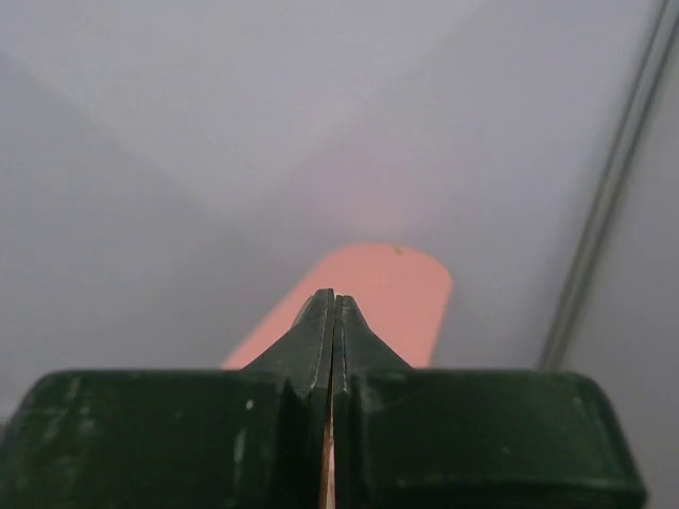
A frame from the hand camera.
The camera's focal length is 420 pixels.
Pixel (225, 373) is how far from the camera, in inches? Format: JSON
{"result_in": 1.4}
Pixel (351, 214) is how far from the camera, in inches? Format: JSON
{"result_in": 24.5}
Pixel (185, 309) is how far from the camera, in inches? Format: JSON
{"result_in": 27.1}
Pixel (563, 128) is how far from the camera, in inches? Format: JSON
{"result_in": 22.6}
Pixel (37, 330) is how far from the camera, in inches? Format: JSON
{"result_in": 27.5}
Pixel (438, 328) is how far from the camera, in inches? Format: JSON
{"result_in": 17.9}
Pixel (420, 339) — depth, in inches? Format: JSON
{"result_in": 17.0}
